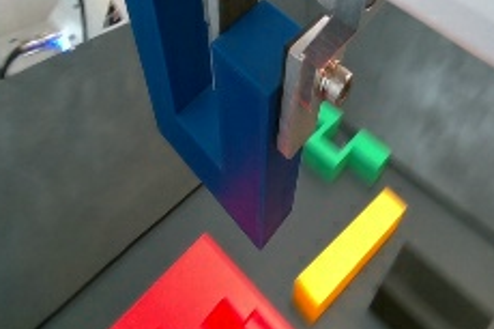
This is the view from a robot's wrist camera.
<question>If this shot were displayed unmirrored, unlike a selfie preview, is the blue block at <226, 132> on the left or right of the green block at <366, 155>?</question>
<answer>left</answer>
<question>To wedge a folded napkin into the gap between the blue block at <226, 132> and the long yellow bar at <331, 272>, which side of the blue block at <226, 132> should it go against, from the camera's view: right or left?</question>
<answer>right</answer>
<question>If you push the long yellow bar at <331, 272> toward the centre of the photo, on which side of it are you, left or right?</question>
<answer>right</answer>
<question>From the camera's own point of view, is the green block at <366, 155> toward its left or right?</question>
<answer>right</answer>
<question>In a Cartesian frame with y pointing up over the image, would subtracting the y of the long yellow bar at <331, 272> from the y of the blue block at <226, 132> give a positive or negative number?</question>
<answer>positive</answer>
